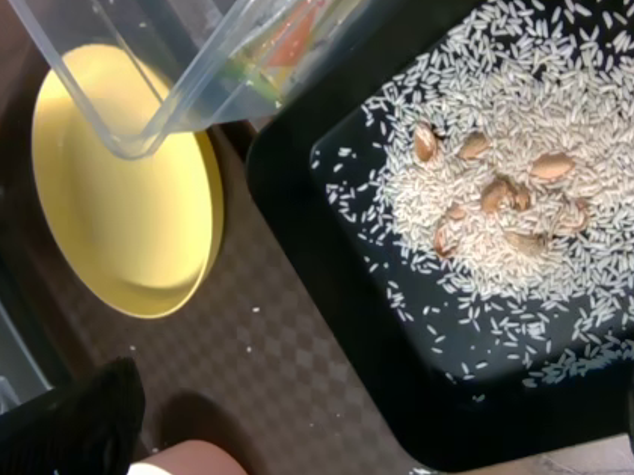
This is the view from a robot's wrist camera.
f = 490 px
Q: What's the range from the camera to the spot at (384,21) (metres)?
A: 0.200 m.
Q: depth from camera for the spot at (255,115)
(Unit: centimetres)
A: 25.1 cm.
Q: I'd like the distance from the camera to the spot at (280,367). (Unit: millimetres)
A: 329 mm.
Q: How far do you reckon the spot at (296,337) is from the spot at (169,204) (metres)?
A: 0.126 m.
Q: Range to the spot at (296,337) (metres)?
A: 0.313 m.
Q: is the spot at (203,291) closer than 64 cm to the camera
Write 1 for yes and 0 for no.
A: 1
